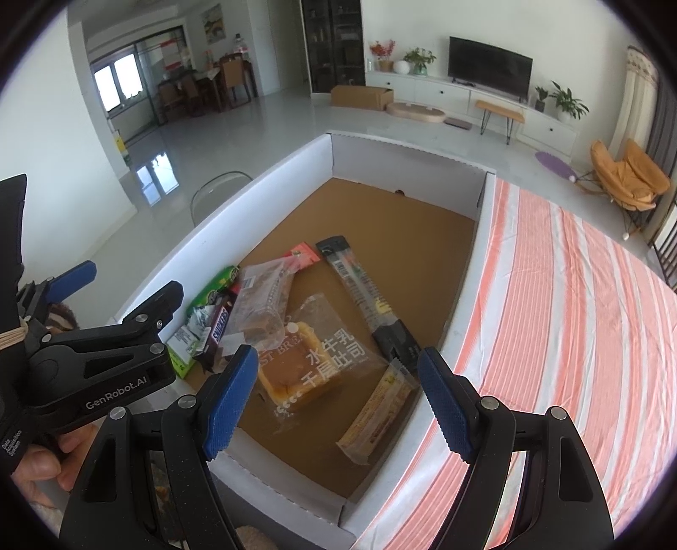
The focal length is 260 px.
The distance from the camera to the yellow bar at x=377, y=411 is 8.7 inches.
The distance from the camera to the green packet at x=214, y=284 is 12.9 inches.
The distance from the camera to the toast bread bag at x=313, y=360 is 9.2 inches.
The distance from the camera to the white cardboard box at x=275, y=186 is 14.7 inches.
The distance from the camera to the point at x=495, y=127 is 73.6 inches.
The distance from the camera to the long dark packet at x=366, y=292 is 12.3 inches.
